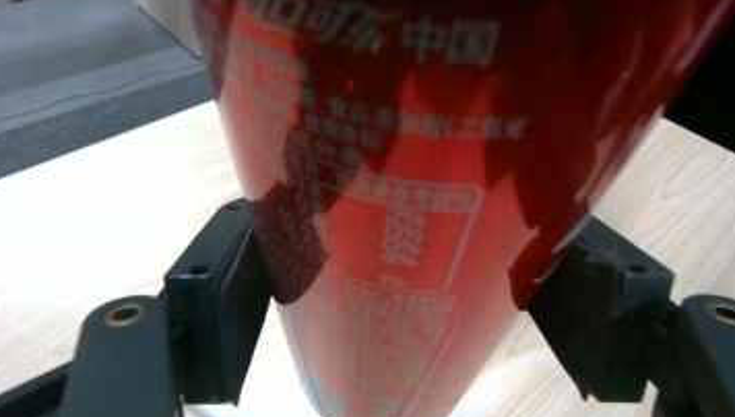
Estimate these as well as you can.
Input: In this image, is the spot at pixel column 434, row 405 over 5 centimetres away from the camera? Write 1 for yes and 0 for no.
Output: 1
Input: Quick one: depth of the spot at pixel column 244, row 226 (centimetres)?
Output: ~8.7 centimetres
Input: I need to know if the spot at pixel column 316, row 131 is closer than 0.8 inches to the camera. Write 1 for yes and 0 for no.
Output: 0
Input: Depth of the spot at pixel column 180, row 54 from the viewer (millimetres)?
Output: ~1635 millimetres
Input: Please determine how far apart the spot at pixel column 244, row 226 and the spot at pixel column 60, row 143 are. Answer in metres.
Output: ~1.477 metres
